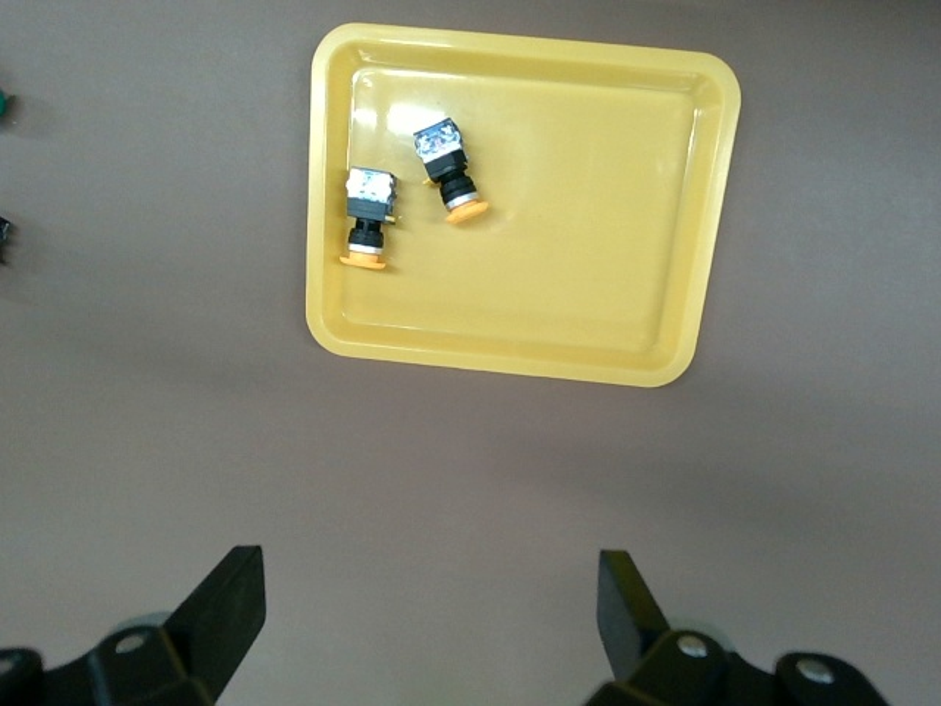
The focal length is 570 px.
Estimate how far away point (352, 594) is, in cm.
57.4
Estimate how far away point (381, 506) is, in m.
0.550
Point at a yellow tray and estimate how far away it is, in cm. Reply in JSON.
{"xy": [599, 143], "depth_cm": 46.7}
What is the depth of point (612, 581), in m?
0.131
